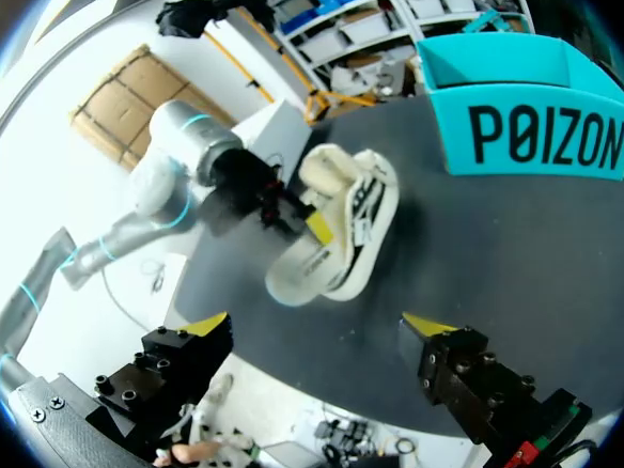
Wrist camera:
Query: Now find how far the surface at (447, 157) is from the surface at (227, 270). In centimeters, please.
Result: Close to 53.6 centimeters.
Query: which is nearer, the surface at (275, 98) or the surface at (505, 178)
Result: The surface at (505, 178) is closer.
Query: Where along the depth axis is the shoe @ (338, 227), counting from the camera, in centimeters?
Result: Maybe 29.6 centimeters.
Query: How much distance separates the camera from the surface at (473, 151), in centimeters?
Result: I'd estimate 24.9 centimeters.
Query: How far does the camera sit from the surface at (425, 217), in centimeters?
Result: Roughly 30.8 centimeters from the viewpoint.
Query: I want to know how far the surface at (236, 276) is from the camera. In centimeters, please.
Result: About 50.7 centimeters.
